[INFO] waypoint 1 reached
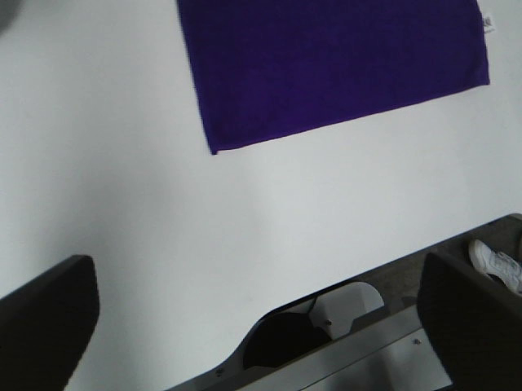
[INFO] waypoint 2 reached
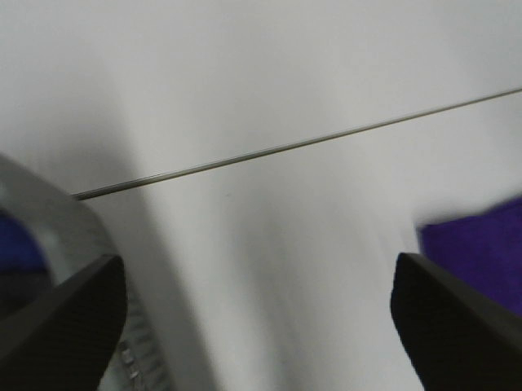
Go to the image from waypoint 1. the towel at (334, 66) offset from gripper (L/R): Right 70 mm.
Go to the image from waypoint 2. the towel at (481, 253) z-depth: 350 mm.
